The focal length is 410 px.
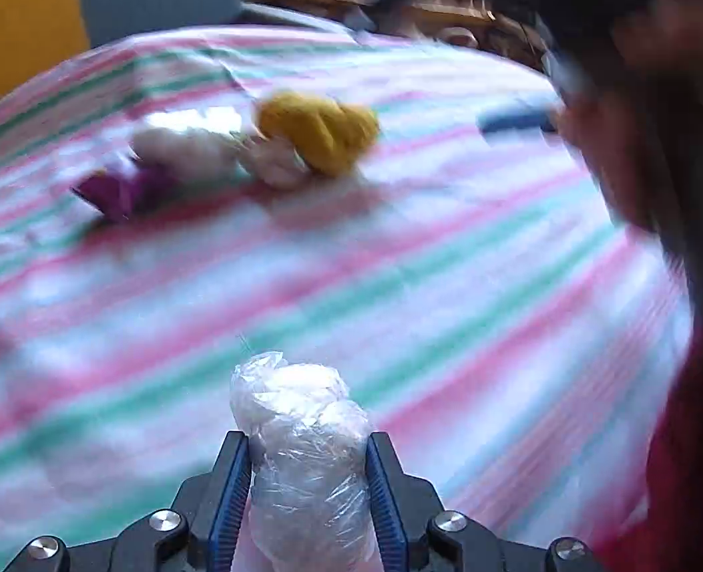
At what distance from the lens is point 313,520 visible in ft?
0.283

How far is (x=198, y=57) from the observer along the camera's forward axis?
0.378m

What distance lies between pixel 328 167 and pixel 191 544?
236 mm

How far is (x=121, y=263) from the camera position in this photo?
207 millimetres

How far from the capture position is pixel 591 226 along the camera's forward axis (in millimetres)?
286

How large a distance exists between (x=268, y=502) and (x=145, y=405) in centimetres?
9.0

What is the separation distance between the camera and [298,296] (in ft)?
0.667

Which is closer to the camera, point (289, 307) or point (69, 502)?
point (69, 502)

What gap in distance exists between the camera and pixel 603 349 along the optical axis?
20.0 centimetres

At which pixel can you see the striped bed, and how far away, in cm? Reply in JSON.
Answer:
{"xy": [449, 302], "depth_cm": 21.2}

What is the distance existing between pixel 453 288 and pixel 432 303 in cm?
1.8

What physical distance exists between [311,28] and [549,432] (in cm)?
78.9

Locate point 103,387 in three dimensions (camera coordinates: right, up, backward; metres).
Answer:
(-0.109, -0.043, -0.153)

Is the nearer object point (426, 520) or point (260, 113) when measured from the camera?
point (426, 520)

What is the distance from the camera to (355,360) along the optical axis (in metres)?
0.181

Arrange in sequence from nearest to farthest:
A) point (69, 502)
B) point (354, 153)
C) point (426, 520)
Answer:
1. point (426, 520)
2. point (69, 502)
3. point (354, 153)

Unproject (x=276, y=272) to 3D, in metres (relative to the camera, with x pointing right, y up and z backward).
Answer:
(-0.039, 0.007, -0.213)

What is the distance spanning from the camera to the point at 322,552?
0.087 meters
